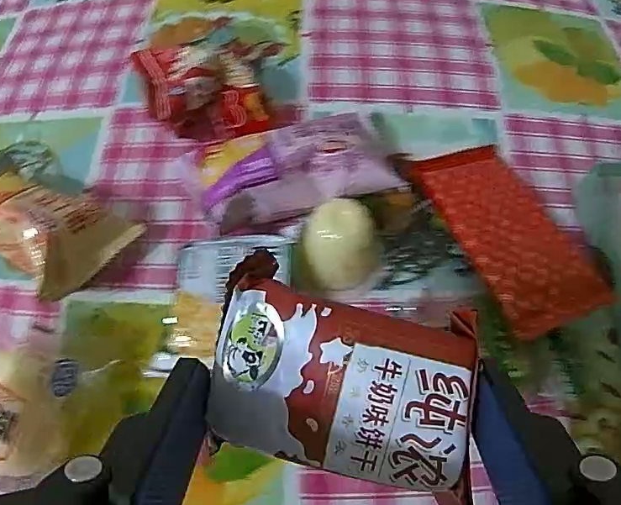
the spot at (143, 487) depth estimate (cm) = 7.3
range the spot at (58, 198) to the spot at (8, 34) (cm) = 22.6
which nearer the spot at (8, 34) vs the spot at (58, 198) = spot at (58, 198)
the spot at (560, 260) or the spot at (158, 210) nearer camera = spot at (560, 260)
